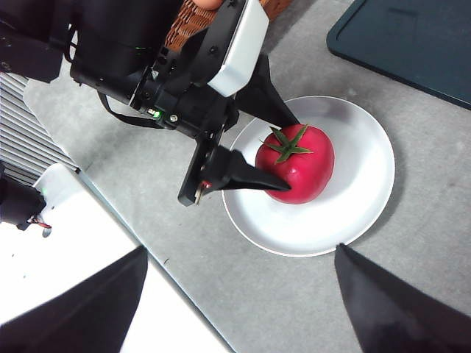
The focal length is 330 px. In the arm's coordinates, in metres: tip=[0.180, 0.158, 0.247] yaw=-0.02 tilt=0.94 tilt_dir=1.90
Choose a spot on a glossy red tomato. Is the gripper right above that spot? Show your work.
Glossy red tomato: at (296, 154)
Going straight down, the gripper lands at: (344, 314)
Gap right in the picture ≈ -0.009 m
Gap up in the picture ≈ 0.124 m
Picture right, in the arm's axes = (cos(yaw), sin(yaw)) = (cos(-0.02), sin(-0.02)) = (1.000, -0.020)
Picture up, in the arm's axes = (-sin(yaw), cos(yaw)) = (0.020, 1.000)
Move = gap right × picture right + gap up × picture up = -0.009 × (1.000, -0.020) + 0.124 × (0.020, 1.000) = (-0.007, 0.124) m
Target = tip + move = (0.180, 0.158) + (-0.007, 0.124) = (0.173, 0.282) m
Distance to move = √((-0.007)² + 0.124²) = 0.124 m
Lined up (within 0.02 m)? 0.124 ≥ 0.02, so no
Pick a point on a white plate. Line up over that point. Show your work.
White plate: at (307, 229)
Going straight down, the gripper lands at: (344, 314)
Gap right in the picture ≈ -0.024 m
Gap up in the picture ≈ 0.081 m
Picture right, in the arm's axes = (cos(yaw), sin(yaw)) = (cos(-0.02), sin(-0.02)) = (1.000, -0.020)
Picture up, in the arm's axes = (-sin(yaw), cos(yaw)) = (0.020, 1.000)
Move = gap right × picture right + gap up × picture up = -0.024 × (1.000, -0.020) + 0.081 × (0.020, 1.000) = (-0.022, 0.081) m
Target = tip + move = (0.180, 0.158) + (-0.022, 0.081) = (0.158, 0.239) m
Distance to move = √((-0.022)² + 0.081²) = 0.084 m
Lined up before the move (within 0.02 m)? 0.084 ≥ 0.02, so no
